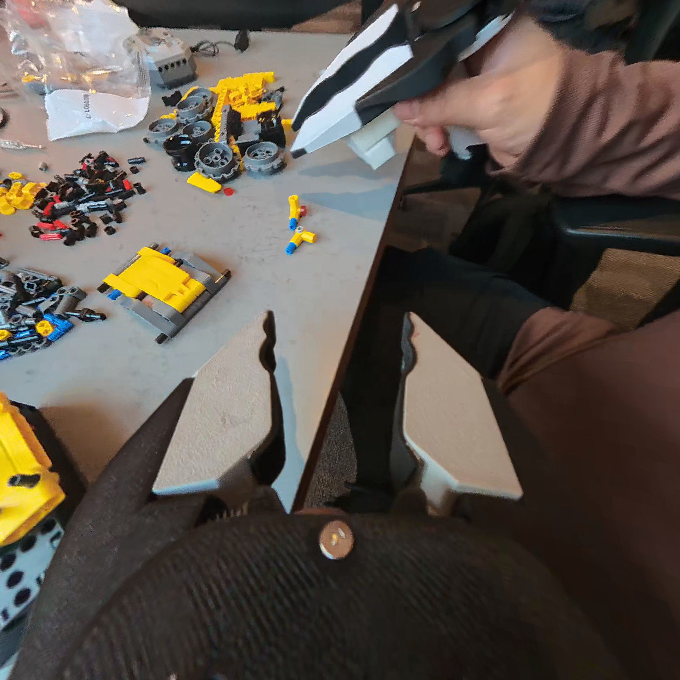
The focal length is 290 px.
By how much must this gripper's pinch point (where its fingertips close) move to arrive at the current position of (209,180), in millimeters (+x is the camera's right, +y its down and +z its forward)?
(-120, -132, 111)

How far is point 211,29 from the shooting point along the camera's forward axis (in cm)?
50.9

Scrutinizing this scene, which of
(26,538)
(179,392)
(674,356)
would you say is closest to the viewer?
(179,392)

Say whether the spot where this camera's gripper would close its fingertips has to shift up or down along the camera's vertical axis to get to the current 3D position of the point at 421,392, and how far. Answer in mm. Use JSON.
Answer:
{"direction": "down", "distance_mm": 31}

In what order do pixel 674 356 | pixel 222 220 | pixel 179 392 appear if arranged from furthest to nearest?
pixel 222 220 → pixel 674 356 → pixel 179 392

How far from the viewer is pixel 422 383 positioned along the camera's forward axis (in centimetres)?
8.9

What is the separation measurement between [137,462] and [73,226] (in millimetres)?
296

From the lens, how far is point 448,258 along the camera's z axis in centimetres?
33.2

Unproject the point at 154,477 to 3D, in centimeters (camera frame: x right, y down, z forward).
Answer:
(-4.1, 3.0, 6.3)

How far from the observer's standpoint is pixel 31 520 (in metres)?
0.117

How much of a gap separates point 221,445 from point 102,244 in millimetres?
263

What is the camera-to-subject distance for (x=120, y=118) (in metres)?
0.321

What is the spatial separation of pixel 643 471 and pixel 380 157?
257 mm

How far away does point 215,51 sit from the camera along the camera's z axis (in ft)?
1.362

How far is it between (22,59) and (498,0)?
19.90 inches

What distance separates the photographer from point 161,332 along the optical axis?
0.195 m

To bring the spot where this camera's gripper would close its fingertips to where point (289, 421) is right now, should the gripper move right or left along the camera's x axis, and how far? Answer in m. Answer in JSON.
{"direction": "left", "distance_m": 0.028}

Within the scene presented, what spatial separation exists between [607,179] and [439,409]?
0.840ft

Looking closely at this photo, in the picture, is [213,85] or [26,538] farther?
[213,85]

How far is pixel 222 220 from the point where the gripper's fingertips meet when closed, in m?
0.164

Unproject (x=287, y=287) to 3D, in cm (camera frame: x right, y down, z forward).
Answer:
(-3.8, -3.8, 20.8)

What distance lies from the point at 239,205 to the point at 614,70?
27.1cm

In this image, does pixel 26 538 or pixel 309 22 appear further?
pixel 309 22

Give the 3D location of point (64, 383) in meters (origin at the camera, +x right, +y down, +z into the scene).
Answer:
(-0.174, 0.027, 0.180)

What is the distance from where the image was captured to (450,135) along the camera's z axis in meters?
0.229

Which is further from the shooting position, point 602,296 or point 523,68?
point 602,296

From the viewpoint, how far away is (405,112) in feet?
0.634
